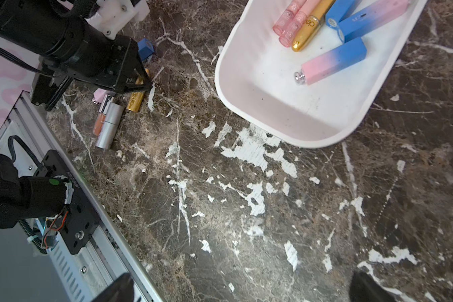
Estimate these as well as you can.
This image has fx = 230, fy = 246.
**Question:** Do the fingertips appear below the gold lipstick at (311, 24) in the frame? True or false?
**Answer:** true

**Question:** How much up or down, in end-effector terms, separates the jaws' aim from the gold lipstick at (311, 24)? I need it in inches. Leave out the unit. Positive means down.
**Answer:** -3.1

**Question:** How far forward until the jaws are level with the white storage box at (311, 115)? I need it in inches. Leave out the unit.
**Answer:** 7.6

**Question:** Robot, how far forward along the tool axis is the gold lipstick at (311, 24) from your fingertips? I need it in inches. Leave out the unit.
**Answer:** 9.5

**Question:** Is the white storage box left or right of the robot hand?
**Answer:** right

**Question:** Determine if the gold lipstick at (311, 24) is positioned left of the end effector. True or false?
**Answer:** false

